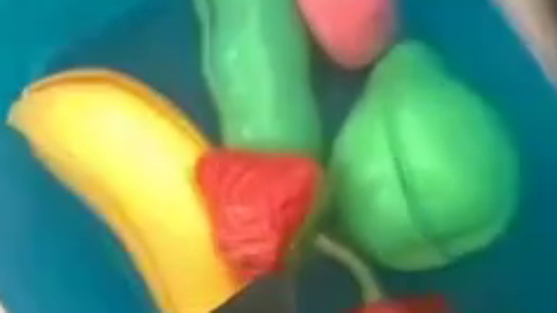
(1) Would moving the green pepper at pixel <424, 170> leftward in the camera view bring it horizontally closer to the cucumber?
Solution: yes
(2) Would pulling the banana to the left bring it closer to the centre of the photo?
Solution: no
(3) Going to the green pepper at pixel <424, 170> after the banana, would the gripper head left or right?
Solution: right
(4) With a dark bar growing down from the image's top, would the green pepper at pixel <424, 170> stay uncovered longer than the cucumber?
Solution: yes
